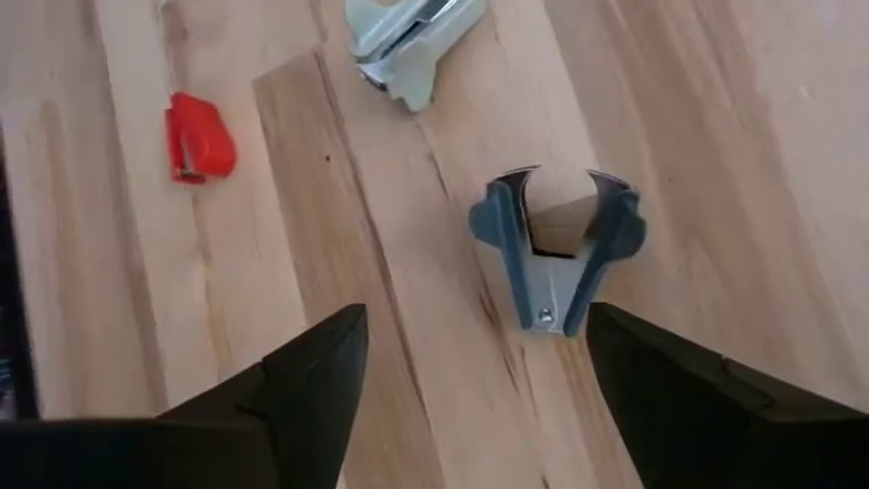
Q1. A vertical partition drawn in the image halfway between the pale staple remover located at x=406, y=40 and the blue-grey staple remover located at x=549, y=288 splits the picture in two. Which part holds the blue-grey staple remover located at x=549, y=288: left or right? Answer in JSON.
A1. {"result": "right"}

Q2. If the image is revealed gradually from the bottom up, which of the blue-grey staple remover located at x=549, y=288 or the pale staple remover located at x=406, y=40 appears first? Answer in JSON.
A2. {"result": "the blue-grey staple remover"}

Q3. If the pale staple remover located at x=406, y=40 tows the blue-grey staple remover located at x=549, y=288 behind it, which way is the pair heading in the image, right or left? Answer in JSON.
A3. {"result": "left"}

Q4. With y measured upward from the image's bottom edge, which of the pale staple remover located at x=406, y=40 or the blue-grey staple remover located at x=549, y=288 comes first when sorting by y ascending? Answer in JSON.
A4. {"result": "the blue-grey staple remover"}

